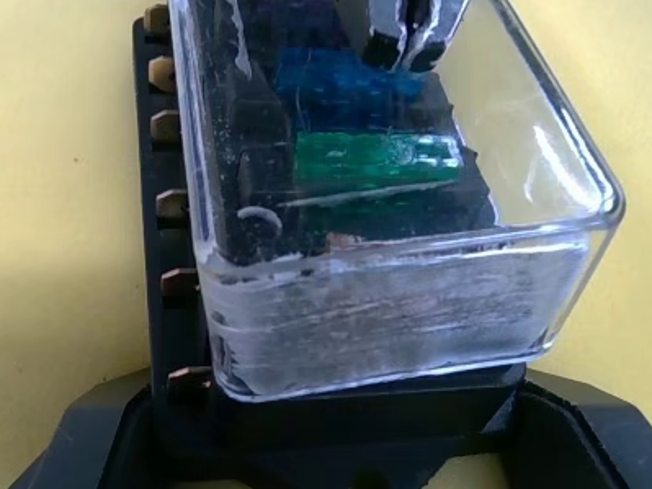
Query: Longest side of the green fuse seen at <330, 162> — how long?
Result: approx. 1.9 cm
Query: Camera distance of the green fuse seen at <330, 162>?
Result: approx. 7.4 cm
